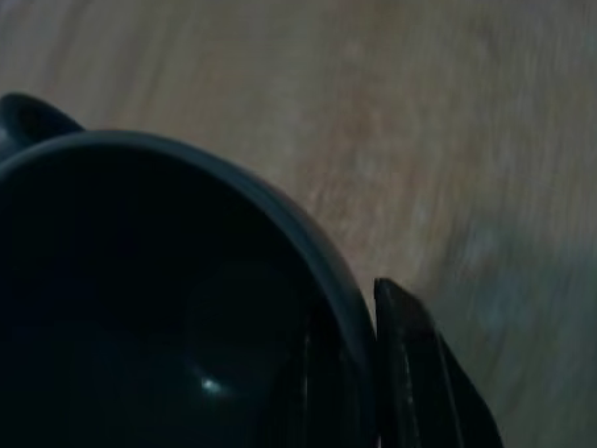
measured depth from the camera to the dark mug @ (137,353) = 14.4 centimetres
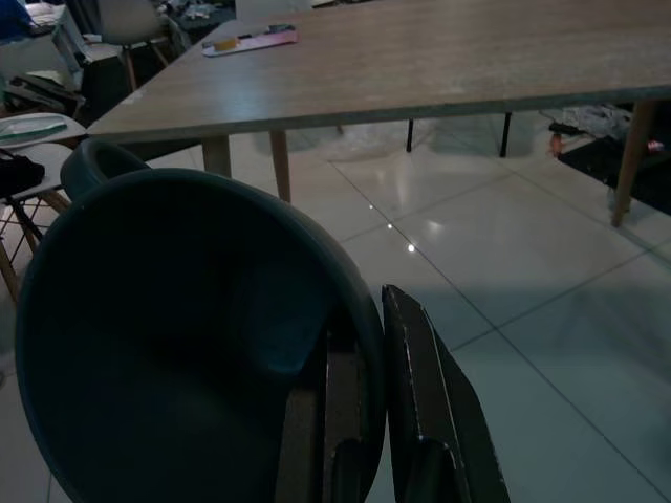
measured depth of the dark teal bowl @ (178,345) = 14.2 centimetres
